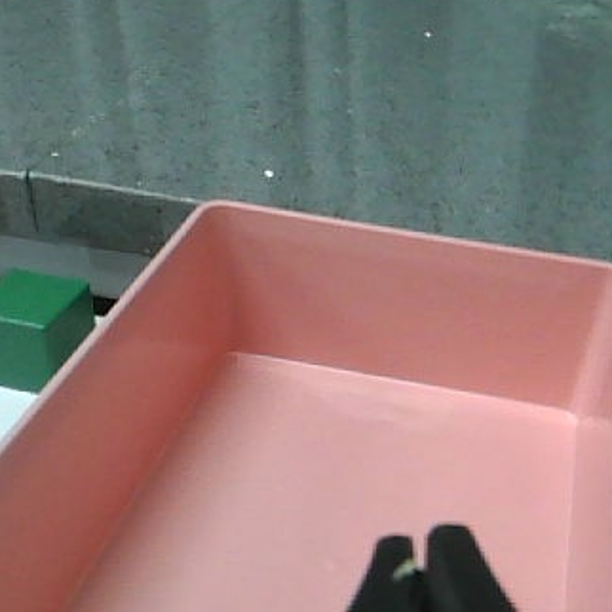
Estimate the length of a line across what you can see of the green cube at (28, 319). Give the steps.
Real size: about 6.5 cm
Endpoints: (17, 389), (36, 274)
Size in the image = sqrt((36 - 17)^2 + (389 - 274)^2) = 117 px
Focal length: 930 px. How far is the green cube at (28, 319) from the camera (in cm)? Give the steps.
Depth = focal length * real size / size in the image = 930 * 6.5 / 117 = 51.7 cm
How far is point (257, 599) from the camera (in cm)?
41.3
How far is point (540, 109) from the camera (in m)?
0.68
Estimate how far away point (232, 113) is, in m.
0.63
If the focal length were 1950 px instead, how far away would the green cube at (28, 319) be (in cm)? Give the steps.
Depth = focal length * real size / size in the image = 1950 * 6.5 / 117 = 108.3 cm
